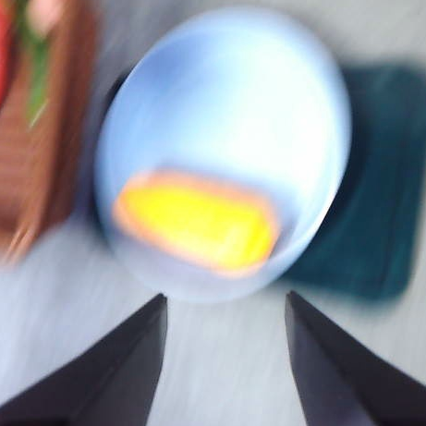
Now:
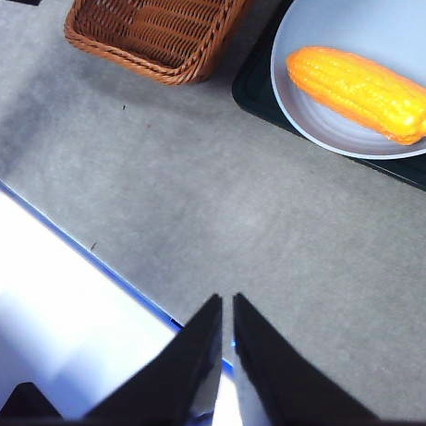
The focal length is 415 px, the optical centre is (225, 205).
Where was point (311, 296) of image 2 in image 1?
out of view
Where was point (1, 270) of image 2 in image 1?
out of view
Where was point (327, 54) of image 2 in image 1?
[152, 187]
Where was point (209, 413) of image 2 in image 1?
on the gripper
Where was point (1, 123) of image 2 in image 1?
out of view
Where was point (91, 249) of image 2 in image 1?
out of view
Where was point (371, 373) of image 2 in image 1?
out of view
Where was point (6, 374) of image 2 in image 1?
out of view
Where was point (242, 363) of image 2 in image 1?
on the gripper
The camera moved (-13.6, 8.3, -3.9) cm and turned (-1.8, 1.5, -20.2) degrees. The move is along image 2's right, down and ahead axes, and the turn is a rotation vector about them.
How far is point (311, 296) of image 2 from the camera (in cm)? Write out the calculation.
Match in image 1: out of view, so can't triangulate
Estimated depth ≈ 33.6 cm
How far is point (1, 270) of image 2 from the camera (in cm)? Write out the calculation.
Match in image 1: out of view, so can't triangulate
Estimated depth ≈ 46.5 cm
